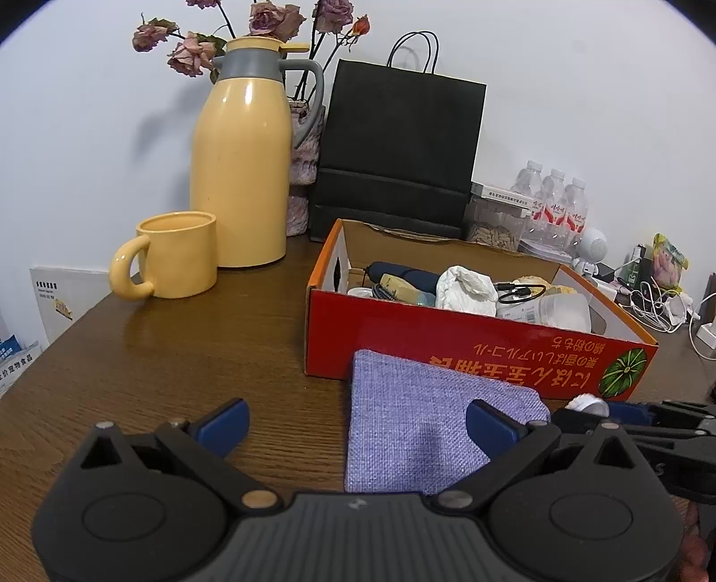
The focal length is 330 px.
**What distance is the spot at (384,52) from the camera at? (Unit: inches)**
I'd estimate 19.1 inches.

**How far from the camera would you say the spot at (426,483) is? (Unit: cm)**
Depth: 16.4 centimetres.

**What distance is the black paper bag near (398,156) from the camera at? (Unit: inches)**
I'd estimate 19.6 inches.

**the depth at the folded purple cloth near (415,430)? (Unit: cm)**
The folded purple cloth near (415,430) sits about 18.7 centimetres away.

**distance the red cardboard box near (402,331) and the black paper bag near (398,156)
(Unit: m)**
I'd say 0.395 metres.

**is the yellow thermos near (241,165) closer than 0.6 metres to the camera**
yes

